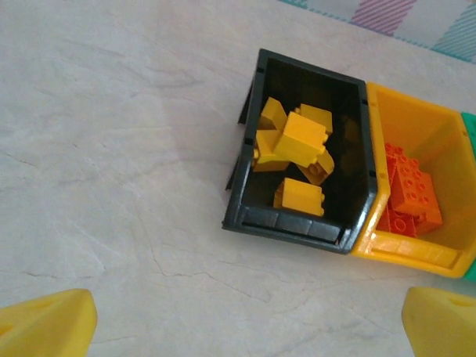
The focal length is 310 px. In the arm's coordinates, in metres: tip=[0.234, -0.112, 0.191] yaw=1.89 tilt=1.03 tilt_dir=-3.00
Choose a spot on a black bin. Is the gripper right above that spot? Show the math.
Black bin: at (290, 228)
Spot straight below the gripper: (184, 348)
Error right in the image ≈ 0.079 m
Error up in the image ≈ 0.091 m
Image right, in the arm's axes = (cos(yaw), sin(yaw)) = (cos(1.89), sin(1.89)) = (-0.314, 0.949)
Image up, in the arm's axes = (-sin(yaw), cos(yaw)) = (-0.949, -0.314)
Move = error right × image right + error up × image up = 0.079 × (-0.314, 0.949) + 0.091 × (-0.949, -0.314) = (-0.111, 0.046) m
Target = tip + move = (0.234, -0.112) + (-0.111, 0.046) = (0.123, -0.066) m
Length of the move = √((-0.111)² + 0.046²) = 0.120 m
Lined up (within 0.02 m)? 0.120 ≥ 0.02, so no
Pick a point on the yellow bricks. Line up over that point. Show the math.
Yellow bricks: at (301, 141)
Spot straight below the gripper: (184, 348)
Error right in the image ≈ 0.083 m
Error up in the image ≈ 0.166 m
Image right, in the arm's axes = (cos(yaw), sin(yaw)) = (cos(1.89), sin(1.89)) = (-0.314, 0.949)
Image up, in the arm's axes = (-sin(yaw), cos(yaw)) = (-0.949, -0.314)
Move = error right × image right + error up × image up = 0.083 × (-0.314, 0.949) + 0.166 × (-0.949, -0.314) = (-0.184, 0.027) m
Target = tip + move = (0.234, -0.112) + (-0.184, 0.027) = (0.050, -0.085) m
Length of the move = √((-0.184)² + 0.027²) = 0.186 m
Already lined up (within 0.02 m)? 0.186 ≥ 0.02, so no
